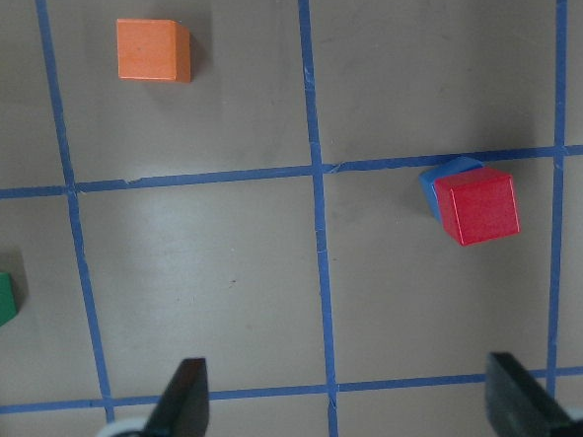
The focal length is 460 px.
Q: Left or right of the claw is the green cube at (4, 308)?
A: Left
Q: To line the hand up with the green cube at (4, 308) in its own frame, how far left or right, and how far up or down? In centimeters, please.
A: 32.1 centimeters to the left, then 8.4 centimeters down
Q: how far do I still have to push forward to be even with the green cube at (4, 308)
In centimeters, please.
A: 29.1 centimeters
